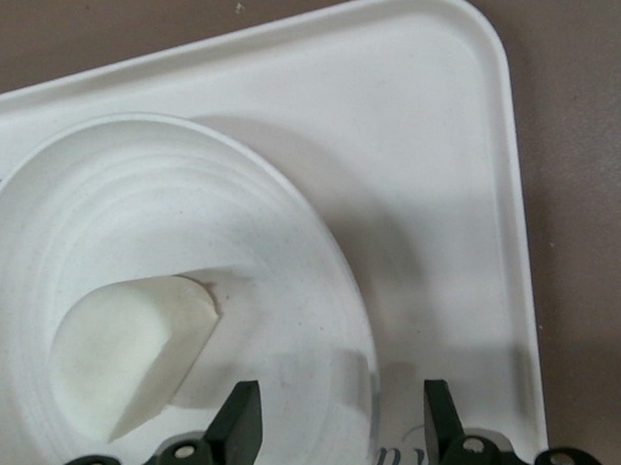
(1) What's the along-axis gap between the gripper tips and the small pale cream dough bun at (128, 344)? Reply in plain English.
Solution: 0.8 cm more.
(2) how do i move the hand so it points straight at the small pale cream dough bun at (128, 344), left/right and up/down
Reply in plain English.
Solution: Move 7.6 cm left and 1.8 cm up.
(3) how much do we translate the arm in the plane at right angles to the fingers to target the tray at (373, 98)
Reply in plain English.
Solution: Shift it 1.2 cm right and 10.6 cm up.
(4) Report the horizontal and vertical correction that brings the gripper in line with the plate at (130, 196). Reply in plain English.
Solution: About 9.6 cm left and 6.9 cm up.
(5) What is the remaining forward travel for the fingers to reach the tray at (373, 98)? Reply in plain English.
Solution: 2.3 cm ahead.
